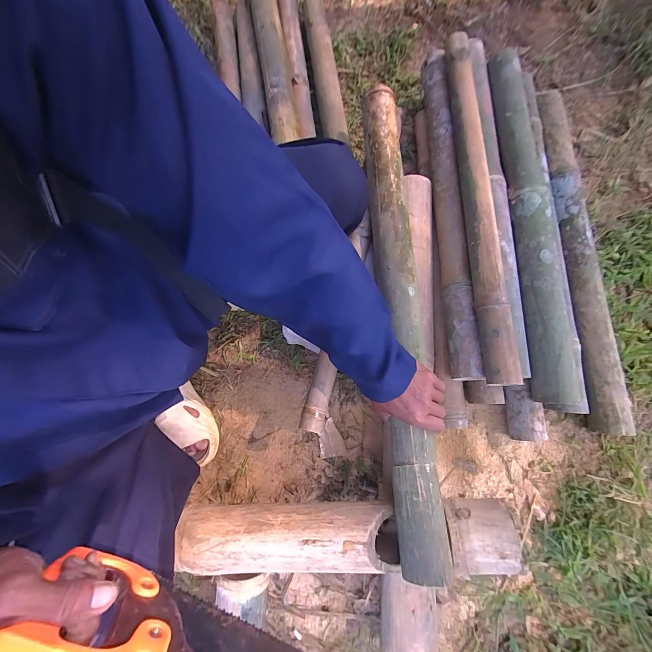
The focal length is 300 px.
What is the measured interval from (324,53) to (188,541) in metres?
1.079

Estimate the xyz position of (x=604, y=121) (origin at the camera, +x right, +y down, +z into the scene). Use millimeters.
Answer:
(601, -442, 652)

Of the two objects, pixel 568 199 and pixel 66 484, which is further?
pixel 568 199

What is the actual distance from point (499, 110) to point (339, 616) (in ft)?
3.294

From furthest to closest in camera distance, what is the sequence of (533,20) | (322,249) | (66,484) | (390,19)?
1. (390,19)
2. (533,20)
3. (66,484)
4. (322,249)

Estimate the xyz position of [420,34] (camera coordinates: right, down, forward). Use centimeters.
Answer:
(24.2, -74.2, 76.8)

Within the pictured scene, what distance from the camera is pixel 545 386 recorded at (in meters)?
0.487

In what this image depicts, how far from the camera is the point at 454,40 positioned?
61.4cm

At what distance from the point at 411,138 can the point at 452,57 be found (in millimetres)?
155

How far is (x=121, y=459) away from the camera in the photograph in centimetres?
38.3

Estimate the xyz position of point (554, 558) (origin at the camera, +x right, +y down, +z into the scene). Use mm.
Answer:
(389, 396, 515)

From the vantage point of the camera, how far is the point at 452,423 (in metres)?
0.531

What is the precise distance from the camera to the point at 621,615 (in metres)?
0.501

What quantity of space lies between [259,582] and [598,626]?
0.573 meters

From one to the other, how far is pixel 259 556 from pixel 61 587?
0.971ft

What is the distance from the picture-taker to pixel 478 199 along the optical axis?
0.508 m

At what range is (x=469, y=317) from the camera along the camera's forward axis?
1.668ft

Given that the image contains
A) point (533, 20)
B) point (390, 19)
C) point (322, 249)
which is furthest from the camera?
point (390, 19)

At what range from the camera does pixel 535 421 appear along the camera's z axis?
511 mm

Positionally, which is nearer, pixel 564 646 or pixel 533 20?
pixel 564 646

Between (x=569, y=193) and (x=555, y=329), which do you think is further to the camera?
(x=569, y=193)

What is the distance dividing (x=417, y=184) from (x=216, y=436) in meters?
0.632

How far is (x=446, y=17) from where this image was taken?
2.483ft
